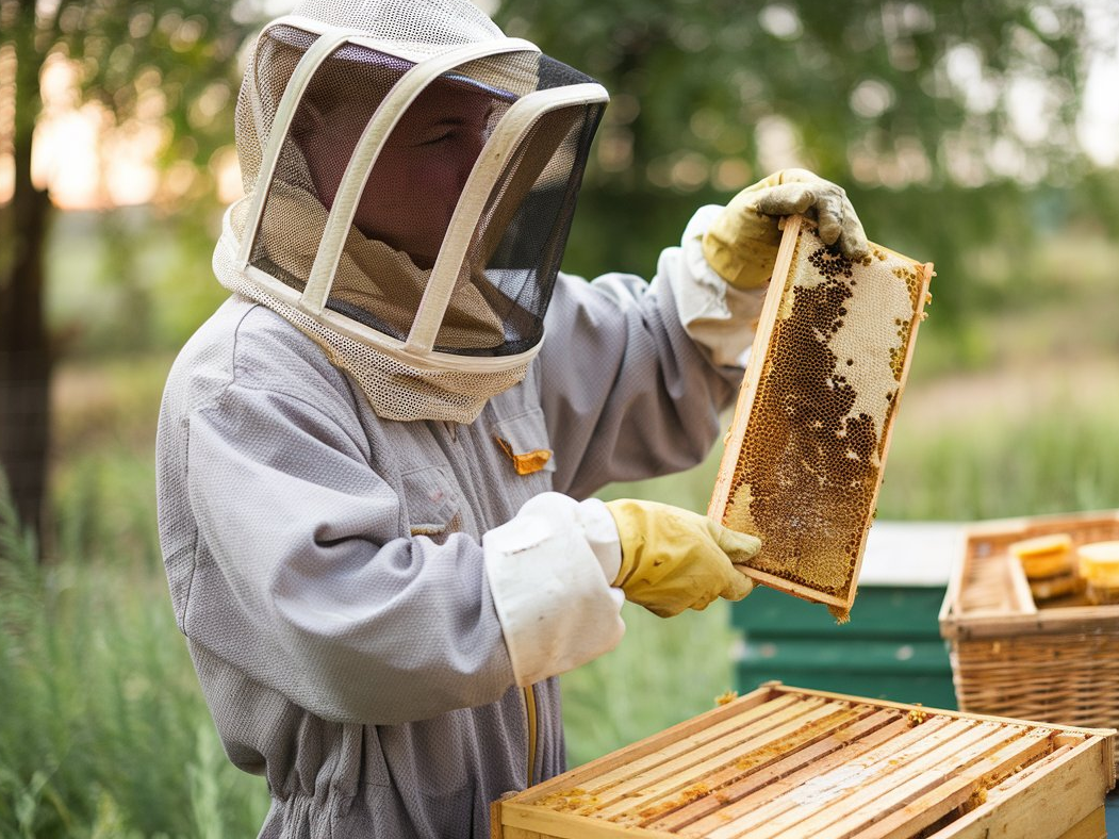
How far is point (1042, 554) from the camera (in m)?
3.311
